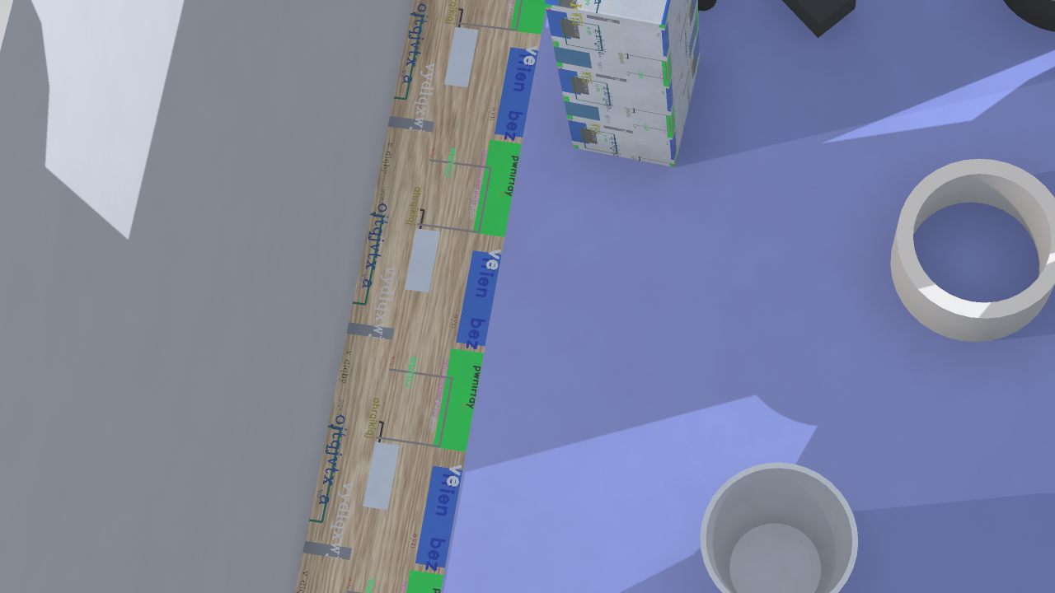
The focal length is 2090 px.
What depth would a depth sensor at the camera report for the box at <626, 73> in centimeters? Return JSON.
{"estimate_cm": 112}
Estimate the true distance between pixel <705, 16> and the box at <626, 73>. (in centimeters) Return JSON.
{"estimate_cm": 17}
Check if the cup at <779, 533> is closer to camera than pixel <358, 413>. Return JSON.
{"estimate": true}
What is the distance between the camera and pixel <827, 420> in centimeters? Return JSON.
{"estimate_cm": 119}
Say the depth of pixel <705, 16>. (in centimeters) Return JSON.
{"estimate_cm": 127}
